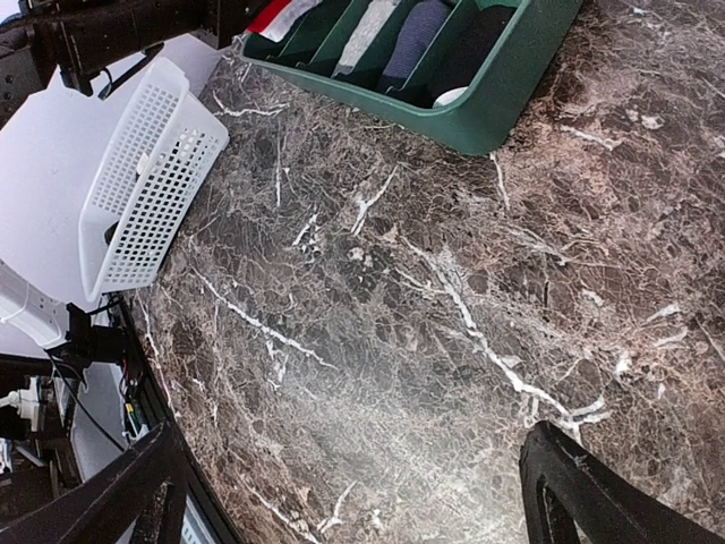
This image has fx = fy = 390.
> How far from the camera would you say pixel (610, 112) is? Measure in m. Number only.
0.218
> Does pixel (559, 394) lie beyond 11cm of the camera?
yes
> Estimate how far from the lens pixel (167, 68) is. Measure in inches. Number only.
18.5
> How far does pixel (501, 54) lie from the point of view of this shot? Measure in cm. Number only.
19.2
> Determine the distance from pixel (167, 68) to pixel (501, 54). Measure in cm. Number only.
48.3
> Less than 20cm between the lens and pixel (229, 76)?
no
